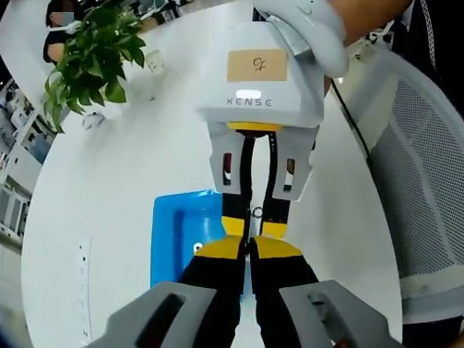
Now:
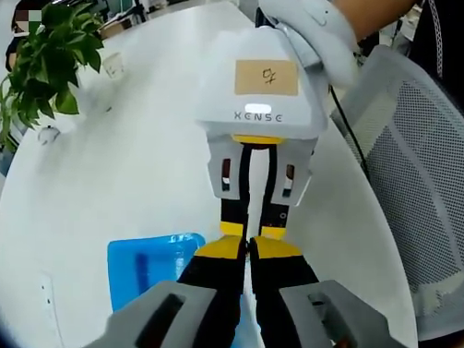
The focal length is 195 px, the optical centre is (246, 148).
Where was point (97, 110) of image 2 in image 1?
[140, 99]
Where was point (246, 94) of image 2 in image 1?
moved
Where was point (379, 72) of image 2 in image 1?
[380, 74]
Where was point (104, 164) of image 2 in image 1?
[149, 144]
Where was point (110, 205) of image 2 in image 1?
[154, 176]
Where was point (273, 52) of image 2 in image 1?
moved
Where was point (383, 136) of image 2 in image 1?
[385, 132]
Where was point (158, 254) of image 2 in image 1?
[192, 210]
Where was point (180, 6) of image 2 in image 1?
[211, 0]
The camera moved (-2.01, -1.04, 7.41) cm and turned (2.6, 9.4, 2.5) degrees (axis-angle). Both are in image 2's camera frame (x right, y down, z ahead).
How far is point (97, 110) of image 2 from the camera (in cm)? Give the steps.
Same point in image 1: (140, 99)
Lens distortion: too large to triangulate
Depth ≈ 41.8 cm
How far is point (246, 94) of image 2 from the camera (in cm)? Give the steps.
Same point in image 1: it moved, so can't triangulate
Depth ≈ 7.6 cm
